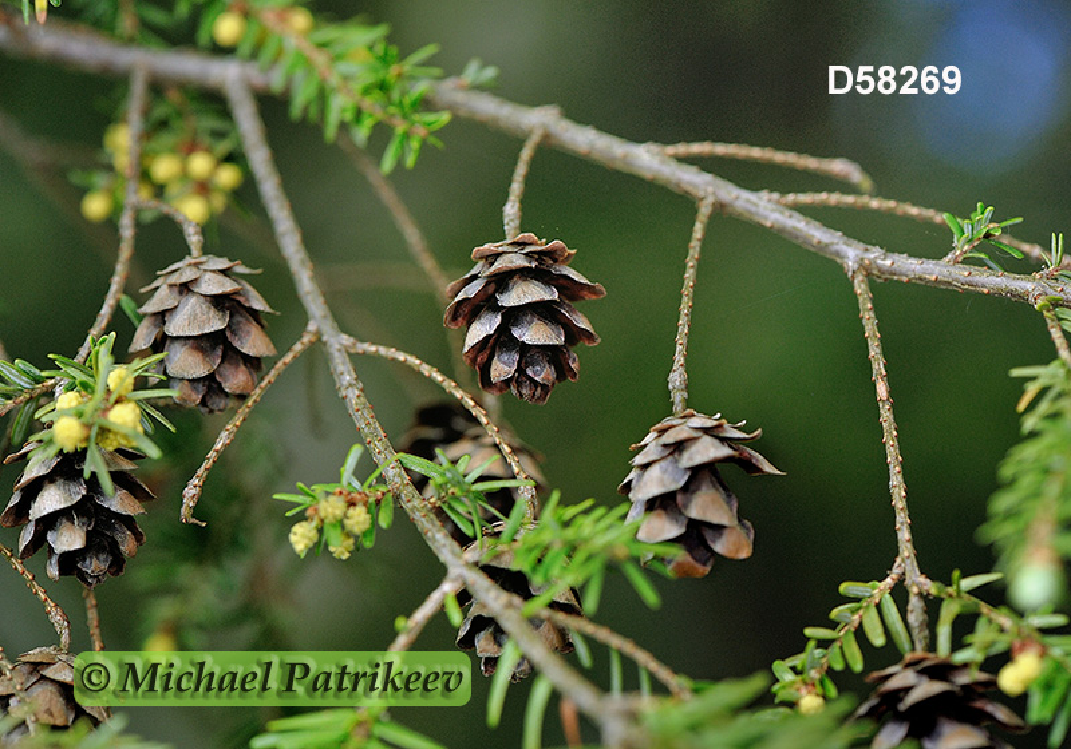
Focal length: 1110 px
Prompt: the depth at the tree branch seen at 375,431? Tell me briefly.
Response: Approximately 13.2 centimetres.

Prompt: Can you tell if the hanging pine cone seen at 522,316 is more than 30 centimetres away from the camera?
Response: no

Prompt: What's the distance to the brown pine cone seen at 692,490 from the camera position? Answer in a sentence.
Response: It's about 12.1 centimetres away.

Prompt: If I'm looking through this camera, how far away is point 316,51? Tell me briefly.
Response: 17.7 centimetres from the camera.

